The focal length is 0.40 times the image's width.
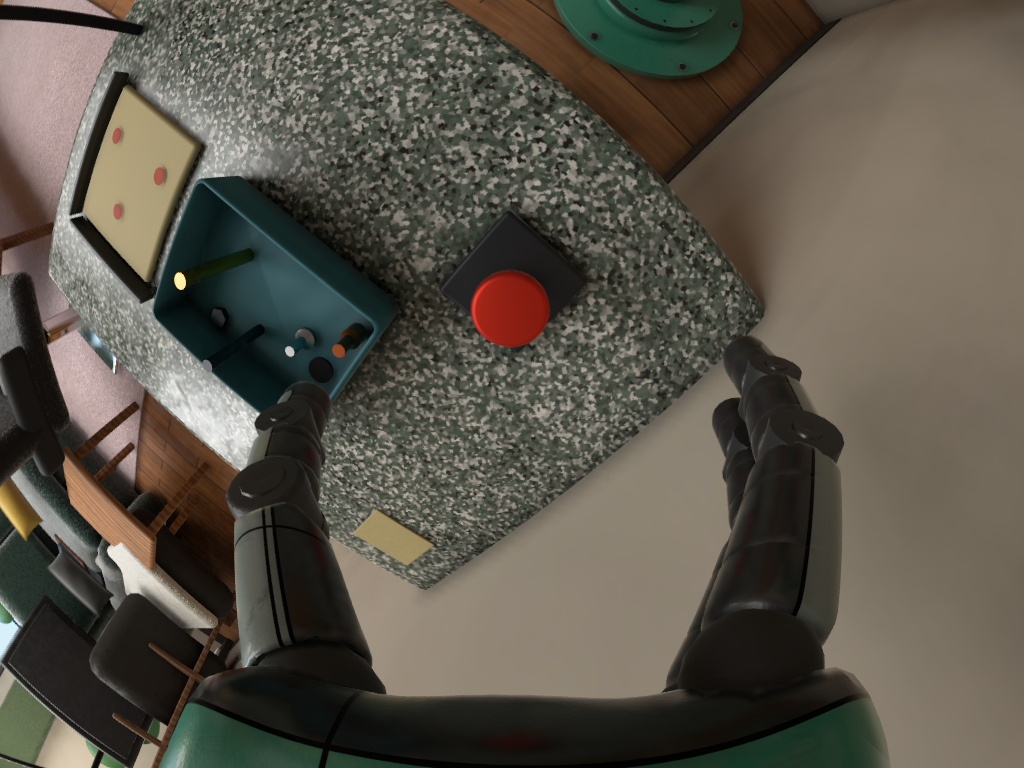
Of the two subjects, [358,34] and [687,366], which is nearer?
[358,34]

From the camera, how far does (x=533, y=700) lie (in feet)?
0.108

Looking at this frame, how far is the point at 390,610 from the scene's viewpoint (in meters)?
0.594

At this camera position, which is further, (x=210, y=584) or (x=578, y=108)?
(x=210, y=584)

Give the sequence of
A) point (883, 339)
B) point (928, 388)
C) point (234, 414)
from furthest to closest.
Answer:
1. point (234, 414)
2. point (883, 339)
3. point (928, 388)

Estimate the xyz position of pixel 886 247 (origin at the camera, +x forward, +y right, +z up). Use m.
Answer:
(0.238, 0.335, 0.122)

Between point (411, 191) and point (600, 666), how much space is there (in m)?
0.404

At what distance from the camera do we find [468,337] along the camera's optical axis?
365mm

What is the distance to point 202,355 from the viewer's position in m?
0.320

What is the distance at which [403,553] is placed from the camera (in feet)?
1.647

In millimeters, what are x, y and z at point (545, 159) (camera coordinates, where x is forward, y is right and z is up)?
(292, 27, 181)

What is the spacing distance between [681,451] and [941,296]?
0.263 m

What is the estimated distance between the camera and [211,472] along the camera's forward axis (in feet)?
4.980

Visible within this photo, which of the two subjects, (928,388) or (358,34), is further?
(358,34)

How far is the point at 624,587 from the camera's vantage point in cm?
28.6

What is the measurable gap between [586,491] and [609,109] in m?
0.978

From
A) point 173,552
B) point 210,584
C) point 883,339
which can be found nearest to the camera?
point 883,339

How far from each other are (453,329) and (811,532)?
1.113ft

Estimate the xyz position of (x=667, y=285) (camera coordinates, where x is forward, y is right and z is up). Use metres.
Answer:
(0.336, 0.138, 0.088)

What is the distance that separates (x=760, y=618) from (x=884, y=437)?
0.249 metres

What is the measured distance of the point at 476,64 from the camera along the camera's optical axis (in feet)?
0.837

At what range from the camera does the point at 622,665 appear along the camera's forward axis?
0.233m

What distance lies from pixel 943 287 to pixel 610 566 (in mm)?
357
